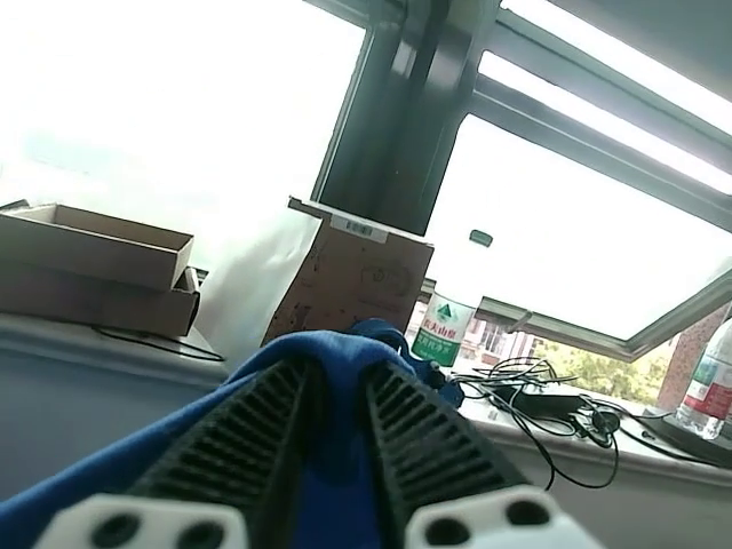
### If I'm looking through this camera, how far away is pixel column 62, row 453?
52.3 cm from the camera.

### Pixel column 689, row 257 closer than 50 cm to the lens?
No

### Work out whether pixel column 366, row 101 or the bottle seen at column 443, row 325 is the more distant one.
Pixel column 366, row 101 is farther.

### how far between the bottle seen at column 443, row 325 and pixel column 613, row 109
Looks like 56.5 cm.

### Tell me the distance from the viewpoint to pixel column 12, row 154.
Approximately 76.8 cm.

### Quick check: how far is pixel column 62, row 453 from pixel column 366, row 101?
roughly 61.6 cm

### Range to pixel column 613, row 109?
It's 94.3 cm away.

